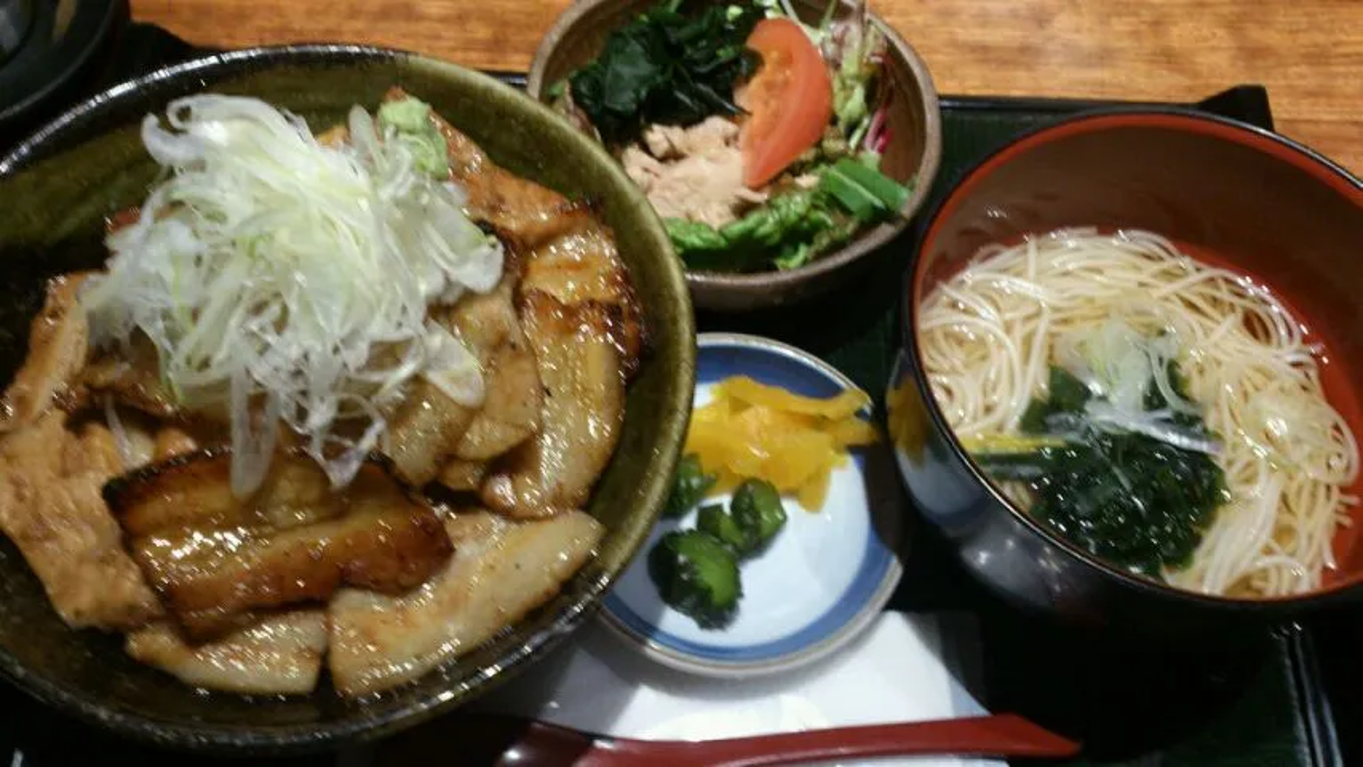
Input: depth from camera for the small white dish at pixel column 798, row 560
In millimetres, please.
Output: 425mm
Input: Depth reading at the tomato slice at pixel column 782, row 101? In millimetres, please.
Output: 484mm
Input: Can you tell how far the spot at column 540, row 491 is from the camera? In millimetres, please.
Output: 341mm
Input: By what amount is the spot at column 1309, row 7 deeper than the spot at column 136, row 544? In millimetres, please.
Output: 211mm
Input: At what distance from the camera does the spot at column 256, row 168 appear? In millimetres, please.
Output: 329mm
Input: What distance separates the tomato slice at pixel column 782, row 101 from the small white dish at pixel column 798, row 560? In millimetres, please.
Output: 151mm
